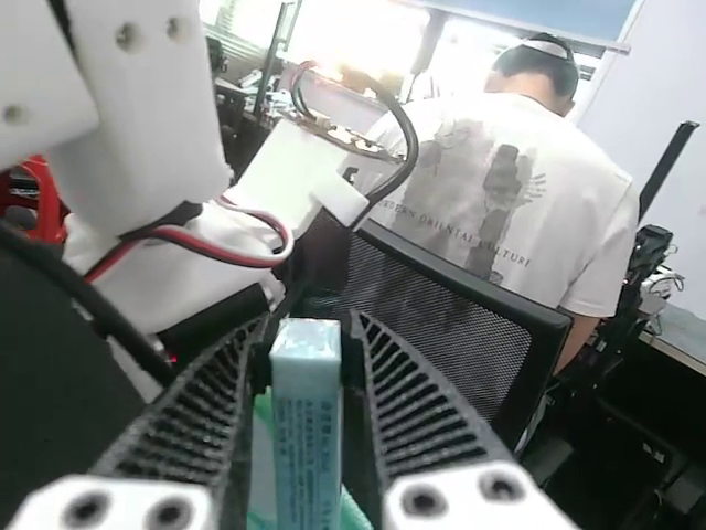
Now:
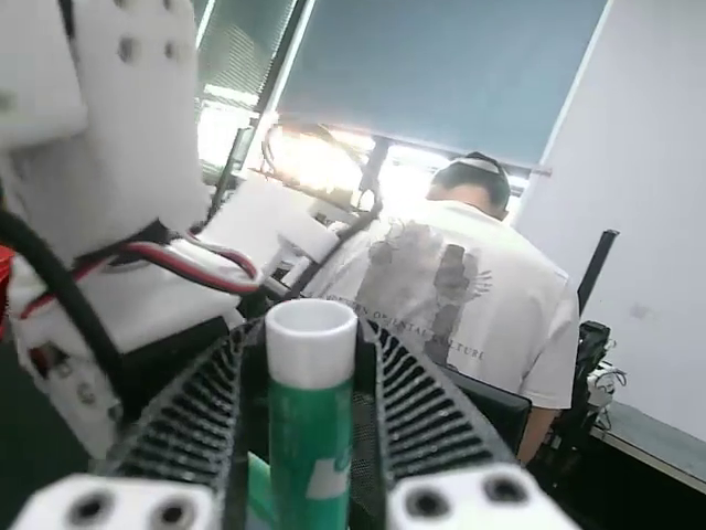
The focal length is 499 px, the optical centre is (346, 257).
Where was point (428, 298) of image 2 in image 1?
[477, 202]
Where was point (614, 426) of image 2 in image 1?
[666, 331]
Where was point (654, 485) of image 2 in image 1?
[696, 387]
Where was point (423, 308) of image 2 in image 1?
[470, 212]
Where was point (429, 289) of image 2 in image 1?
[478, 193]
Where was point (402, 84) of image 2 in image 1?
out of view
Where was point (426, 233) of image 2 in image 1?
[479, 131]
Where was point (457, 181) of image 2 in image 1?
[519, 68]
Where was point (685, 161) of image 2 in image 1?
out of view
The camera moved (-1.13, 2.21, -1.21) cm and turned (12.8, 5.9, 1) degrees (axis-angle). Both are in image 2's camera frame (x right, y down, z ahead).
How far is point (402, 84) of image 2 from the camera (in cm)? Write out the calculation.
Same point in image 1: out of view, so can't triangulate
Depth by eye: about 244.3 cm
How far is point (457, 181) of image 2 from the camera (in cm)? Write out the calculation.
Same point in image 1: (519, 68)
Lens distortion: small
Corrected for the turn = (519, 68) rotated by (-12.8, -5.9, -1) degrees = (453, 189)
Shift in y = 189 - 181 = 8 px, too small to triangulate
Depth by eye: about 96.7 cm
